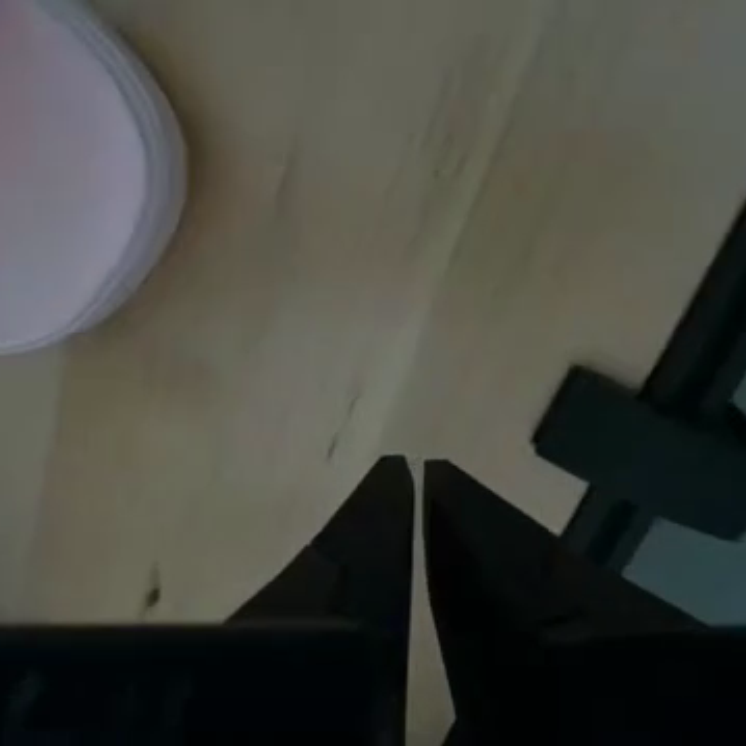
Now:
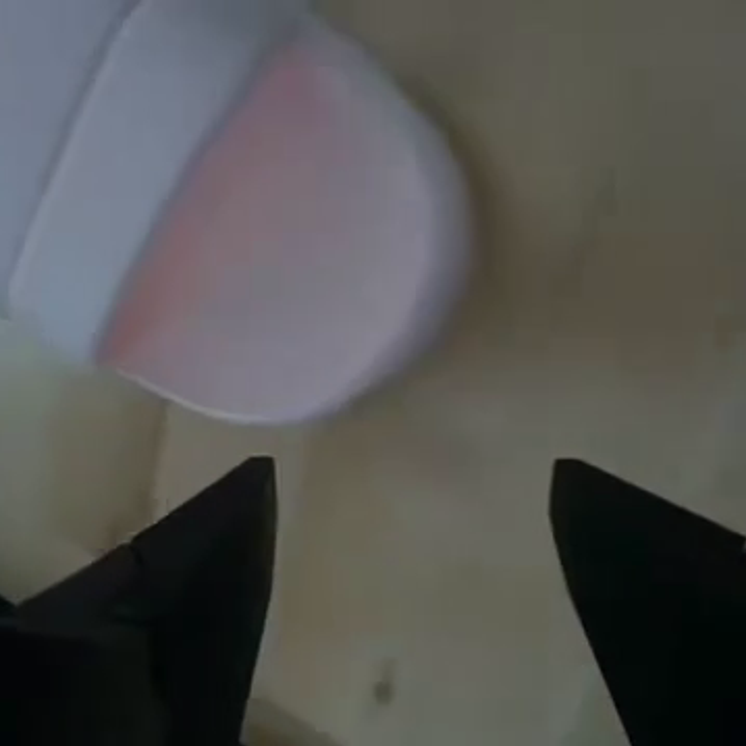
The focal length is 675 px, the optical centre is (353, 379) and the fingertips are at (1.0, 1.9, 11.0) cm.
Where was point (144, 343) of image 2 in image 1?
out of view
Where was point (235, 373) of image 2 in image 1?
out of view
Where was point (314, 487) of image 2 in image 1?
[68, 417]
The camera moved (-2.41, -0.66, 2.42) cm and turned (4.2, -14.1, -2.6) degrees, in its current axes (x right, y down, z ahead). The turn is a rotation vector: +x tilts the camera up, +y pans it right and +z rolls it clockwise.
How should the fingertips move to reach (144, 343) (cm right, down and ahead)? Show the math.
In image 1: out of view, so can't triangulate
Depth ≈ 15.8 cm
Right of the camera = (x - centre x) · depth / focal length = (144 - 353) · 15.8 / 675 = -4.9 cm
Down from the camera = (y - centre y) · depth / focal length = (343 - 379) · 15.8 / 675 = -0.8 cm
From the fingertips = (right, down, depth) - fingertips = (-4.9, -0.8, 15.8) - (1.0, 1.9, 11.0) = (-5.9, -2.7, 4.8) cm
Would closing now pinch that exact spot? no
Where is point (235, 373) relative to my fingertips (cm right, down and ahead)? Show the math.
In image 1: out of view, so can't triangulate
Depth ≈ 16.3 cm
Right of the camera = (x - centre x) · depth / focal length = (235 - 353) · 16.3 / 675 = -2.8 cm
Down from the camera = (y - centre y) · depth / focal length = (373 - 379) · 16.3 / 675 = -0.1 cm
From the fingertips = (right, down, depth) - fingertips = (-2.8, -0.1, 16.3) - (1.0, 1.9, 11.0) = (-3.8, -2.0, 5.3) cm
Would closing now pinch that exact spot? no
